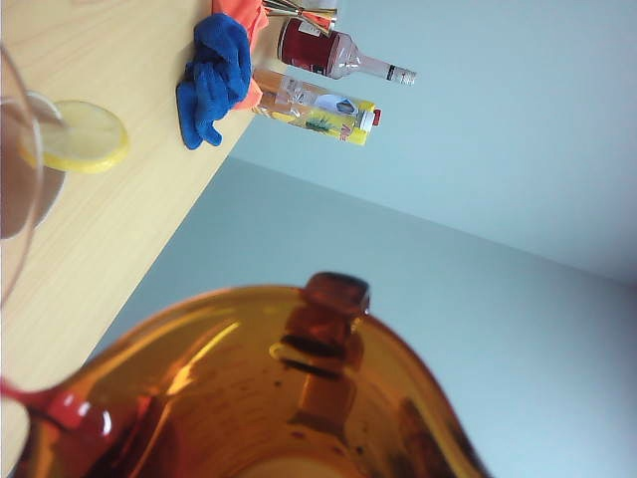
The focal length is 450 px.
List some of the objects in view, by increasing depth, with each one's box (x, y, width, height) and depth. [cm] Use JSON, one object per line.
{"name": "amber glass pitcher", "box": [3, 273, 486, 205], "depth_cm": 8.6}
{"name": "lemon slice", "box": [40, 101, 89, 72], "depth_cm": 24.5}
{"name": "clear drinking glass", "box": [0, 45, 43, 259], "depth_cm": 24.8}
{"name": "blue cloth", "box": [176, 14, 76, 135], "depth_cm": 55.8}

